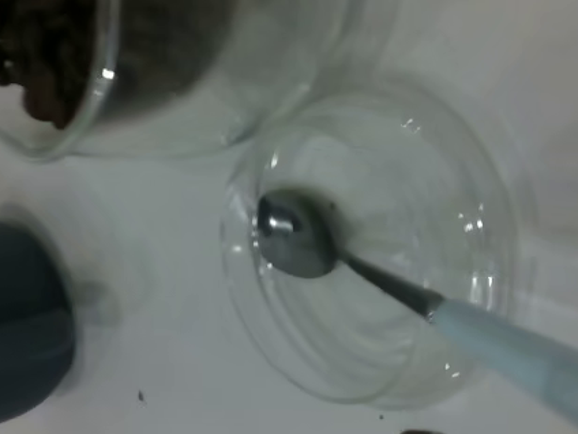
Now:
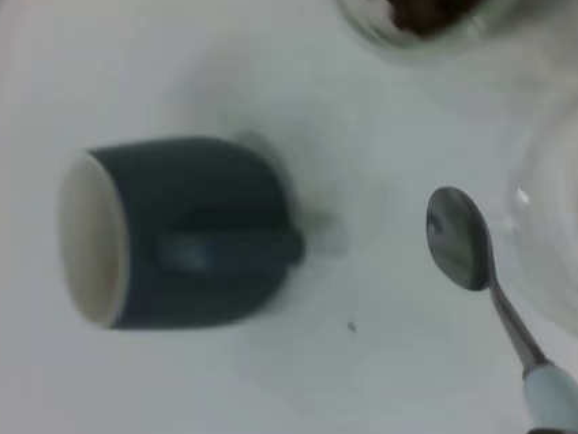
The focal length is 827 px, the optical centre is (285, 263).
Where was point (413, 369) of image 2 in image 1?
out of view
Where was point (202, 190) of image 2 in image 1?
out of view
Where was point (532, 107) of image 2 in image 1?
[246, 163]
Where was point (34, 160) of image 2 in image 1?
out of view
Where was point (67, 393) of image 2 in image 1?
out of view
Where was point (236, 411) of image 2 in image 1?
out of view
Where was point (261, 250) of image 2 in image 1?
[16, 343]
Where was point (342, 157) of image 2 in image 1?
[98, 223]
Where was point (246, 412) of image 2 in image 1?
out of view
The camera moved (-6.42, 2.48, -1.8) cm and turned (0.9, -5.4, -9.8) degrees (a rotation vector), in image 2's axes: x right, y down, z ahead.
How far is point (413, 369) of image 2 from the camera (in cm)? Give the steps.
Match in image 1: out of view, so can't triangulate
Depth ≈ 33.3 cm
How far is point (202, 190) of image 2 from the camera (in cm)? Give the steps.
Match in image 1: out of view, so can't triangulate
Depth ≈ 35.4 cm
